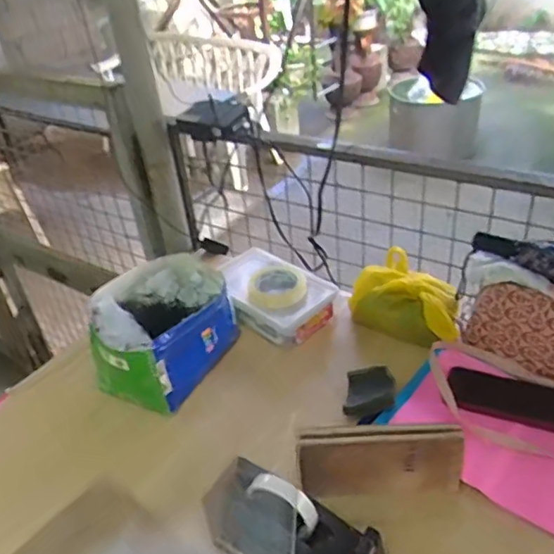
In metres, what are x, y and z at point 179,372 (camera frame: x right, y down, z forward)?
(-0.153, 0.151, 0.865)

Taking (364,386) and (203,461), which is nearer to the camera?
(203,461)

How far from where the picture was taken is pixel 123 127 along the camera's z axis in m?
1.18

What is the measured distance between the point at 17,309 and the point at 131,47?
1.60 metres

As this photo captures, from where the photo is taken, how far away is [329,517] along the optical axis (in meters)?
0.63

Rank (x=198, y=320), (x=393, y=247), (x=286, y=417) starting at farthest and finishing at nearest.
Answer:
(x=393, y=247), (x=198, y=320), (x=286, y=417)

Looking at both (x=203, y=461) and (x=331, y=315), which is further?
(x=331, y=315)

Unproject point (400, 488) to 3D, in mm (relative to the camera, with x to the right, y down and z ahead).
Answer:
(152, 259, 678)

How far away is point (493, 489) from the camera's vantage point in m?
0.72

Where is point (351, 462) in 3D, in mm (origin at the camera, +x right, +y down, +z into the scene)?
(90, 224, 665)

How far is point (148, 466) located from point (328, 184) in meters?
0.59

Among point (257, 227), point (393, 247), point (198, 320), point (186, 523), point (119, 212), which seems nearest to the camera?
point (186, 523)

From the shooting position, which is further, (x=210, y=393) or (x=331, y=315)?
(x=331, y=315)

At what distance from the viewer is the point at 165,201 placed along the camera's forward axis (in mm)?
1245

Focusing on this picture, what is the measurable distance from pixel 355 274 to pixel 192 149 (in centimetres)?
43.3

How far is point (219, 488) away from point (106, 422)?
13.10 inches

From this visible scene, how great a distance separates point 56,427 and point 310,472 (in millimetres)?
428

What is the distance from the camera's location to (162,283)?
0.98 metres

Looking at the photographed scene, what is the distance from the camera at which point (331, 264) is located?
114.8 centimetres

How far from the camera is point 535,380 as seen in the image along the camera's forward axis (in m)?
0.88

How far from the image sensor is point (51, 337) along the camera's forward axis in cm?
233.6

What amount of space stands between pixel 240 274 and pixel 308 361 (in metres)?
0.31

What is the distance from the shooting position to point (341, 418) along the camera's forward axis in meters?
0.81
